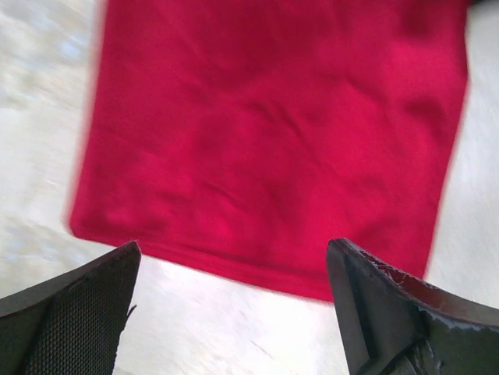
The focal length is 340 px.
whats the distance to the cloth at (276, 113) from the gripper fingers
The gap between the jaw tips and the cloth is about 11.3cm.
